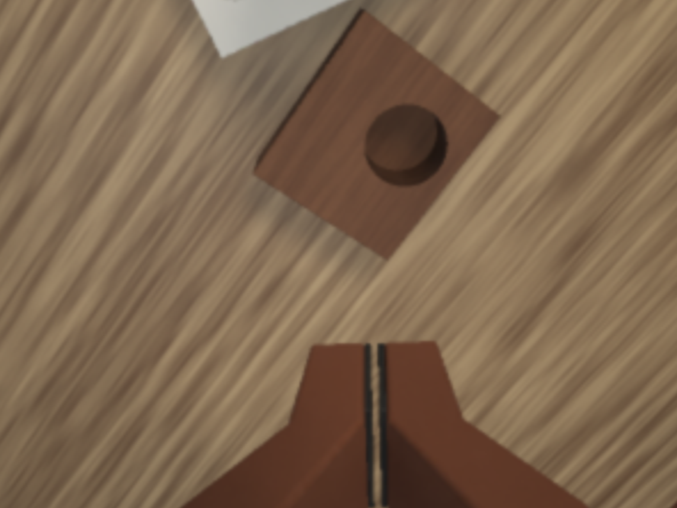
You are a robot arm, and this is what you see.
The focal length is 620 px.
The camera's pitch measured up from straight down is 23°.
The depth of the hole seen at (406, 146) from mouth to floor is 0.023 m.
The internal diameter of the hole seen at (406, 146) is 0.032 m.
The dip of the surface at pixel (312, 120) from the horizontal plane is 0°.
